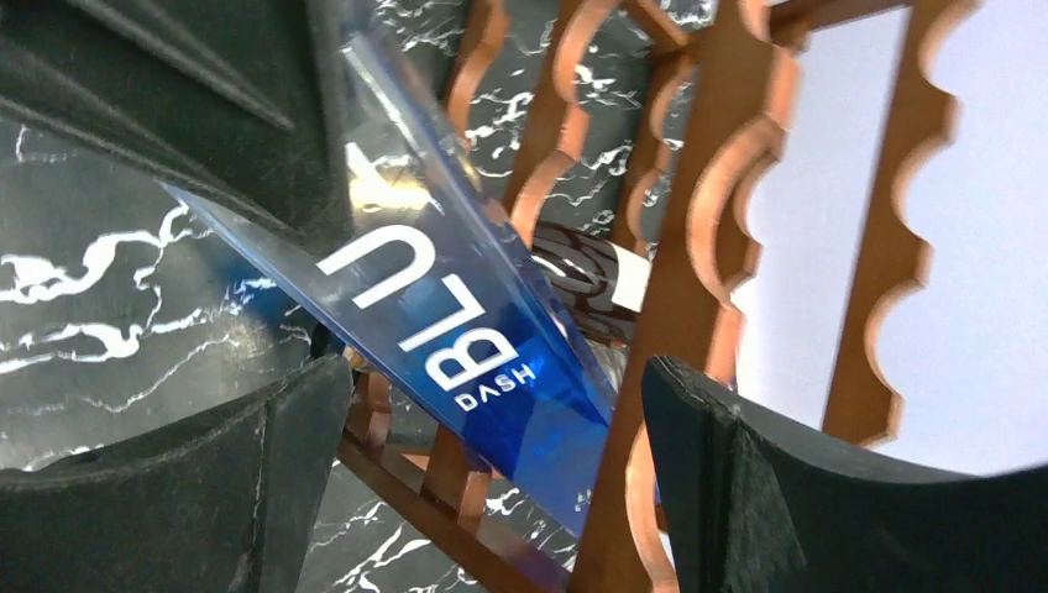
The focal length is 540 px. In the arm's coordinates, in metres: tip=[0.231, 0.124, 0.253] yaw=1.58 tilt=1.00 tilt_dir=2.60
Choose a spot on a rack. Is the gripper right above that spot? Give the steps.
Rack: pixel (744, 50)
Going straight down, the gripper lands at: (437, 351)
Offset right in the picture: about 0.110 m
Offset up in the picture: about 0.108 m
Picture right, in the arm's axes = (cos(yaw), sin(yaw)) = (cos(1.58), sin(1.58)) = (-0.009, 1.000)
Picture up, in the arm's axes = (-sin(yaw), cos(yaw)) = (-1.000, -0.009)
Move = offset right * picture right + offset up * picture up = 0.110 * (-0.009, 1.000) + 0.108 * (-1.000, -0.009) = (-0.109, 0.109) m
Target = tip + move = (0.231, 0.124) + (-0.109, 0.109) = (0.122, 0.233) m
Length of the move = sqrt((-0.109)^2 + 0.109^2) = 0.154 m
Lined up (within 0.02 m)? 0.154 >= 0.02, so no
